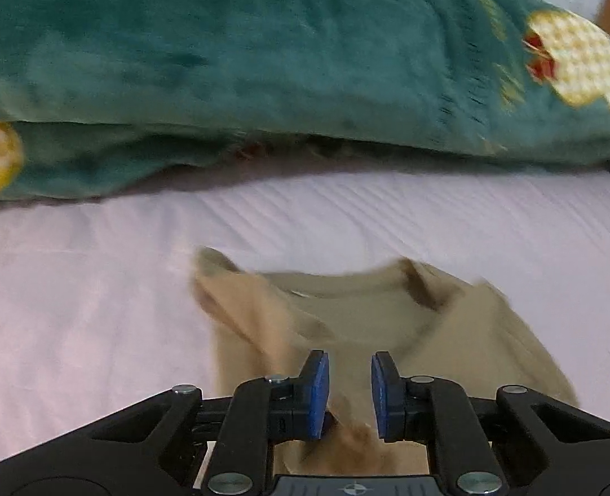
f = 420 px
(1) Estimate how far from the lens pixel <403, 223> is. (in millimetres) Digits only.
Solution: 430
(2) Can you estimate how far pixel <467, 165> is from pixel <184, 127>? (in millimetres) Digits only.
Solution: 403
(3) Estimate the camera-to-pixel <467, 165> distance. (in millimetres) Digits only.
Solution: 576
